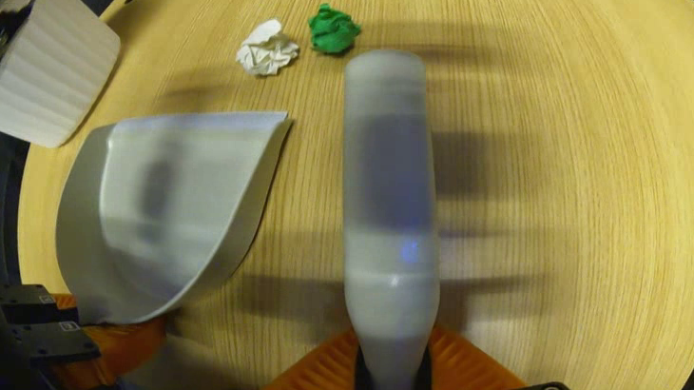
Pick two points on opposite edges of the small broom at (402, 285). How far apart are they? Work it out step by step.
Physical size ≈ 3.4 cm
Endpoints: (344, 286), (439, 285)
Size in the image = √((439 − 344)² + (286 − 285)²) = 95 px
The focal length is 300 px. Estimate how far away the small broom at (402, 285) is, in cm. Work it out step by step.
Depth = focal length × physical size ÷ size in the image = 300 × 3.4 ÷ 95 = 10.7 cm
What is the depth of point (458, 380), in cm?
8.2
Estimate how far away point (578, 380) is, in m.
0.13
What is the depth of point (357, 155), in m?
0.11
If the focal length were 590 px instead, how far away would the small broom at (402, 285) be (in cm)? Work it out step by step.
Depth = focal length × physical size ÷ size in the image = 590 × 3.4 ÷ 95 = 21.1 cm
